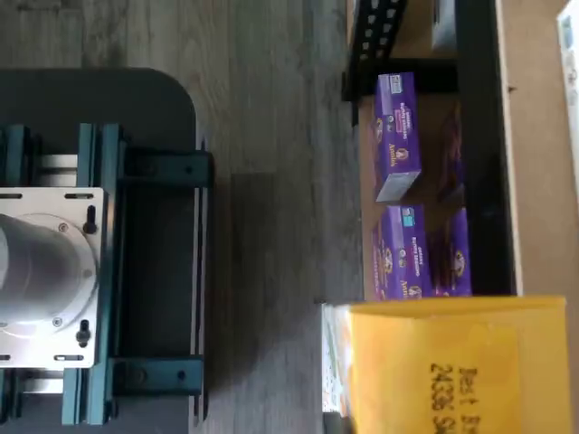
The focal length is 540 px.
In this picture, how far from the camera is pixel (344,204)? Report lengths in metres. From the look of it, pixel (344,204) is 1.009 m from the camera.
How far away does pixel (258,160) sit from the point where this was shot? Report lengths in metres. In this image, the depth of pixel (258,160) is roughly 1.026 m.
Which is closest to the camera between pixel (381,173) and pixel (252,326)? Comparing pixel (381,173) and pixel (252,326), the smaller distance from the camera belongs to pixel (381,173).
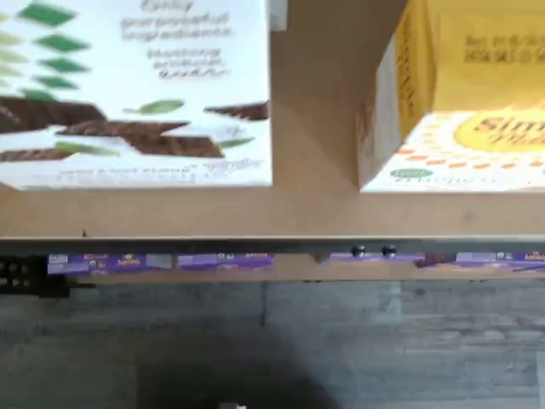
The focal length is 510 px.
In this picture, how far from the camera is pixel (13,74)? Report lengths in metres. From the look of it, pixel (13,74) is 0.140 m from the camera.
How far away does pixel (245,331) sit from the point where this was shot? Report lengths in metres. In this image, the depth of pixel (245,331) is roughly 0.999 m.
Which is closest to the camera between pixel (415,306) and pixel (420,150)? Comparing pixel (415,306) and pixel (420,150), the smaller distance from the camera belongs to pixel (420,150).
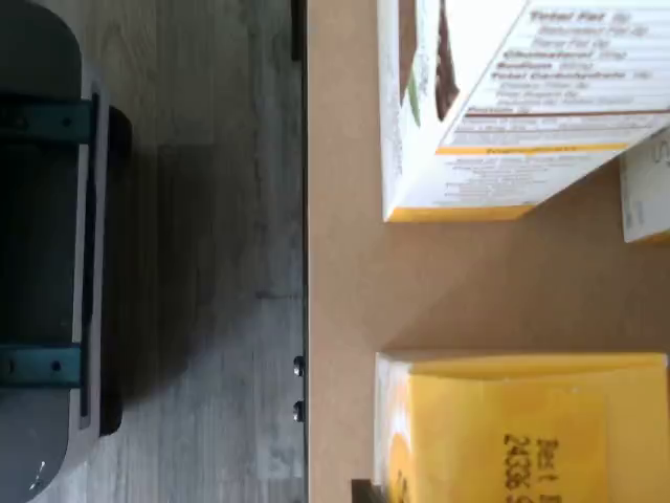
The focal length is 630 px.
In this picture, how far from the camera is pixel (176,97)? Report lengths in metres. From the look of it, pixel (176,97) is 1.007 m from the camera.
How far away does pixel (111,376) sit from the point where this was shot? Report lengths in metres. In this image, the depth of pixel (111,376) is roughly 0.837 m.
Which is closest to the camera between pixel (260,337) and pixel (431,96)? Comparing pixel (260,337) and pixel (431,96), the smaller distance from the camera belongs to pixel (431,96).
